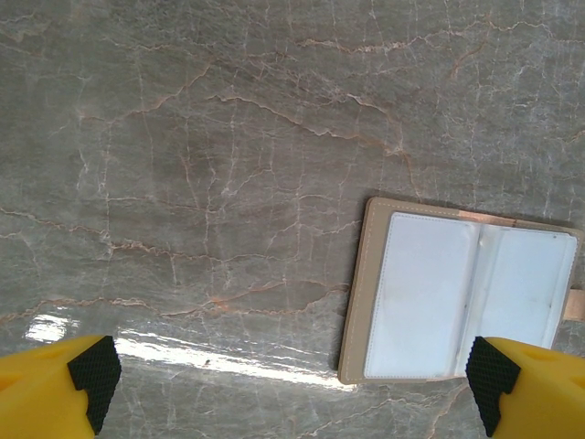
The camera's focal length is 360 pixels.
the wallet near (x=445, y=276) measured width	99 millimetres.
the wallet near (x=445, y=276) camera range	204 millimetres.
